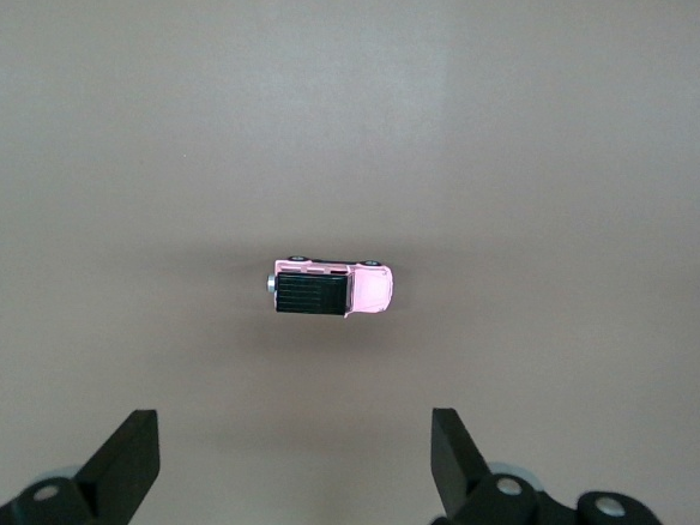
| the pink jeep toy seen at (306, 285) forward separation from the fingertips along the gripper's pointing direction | 0.295 m |
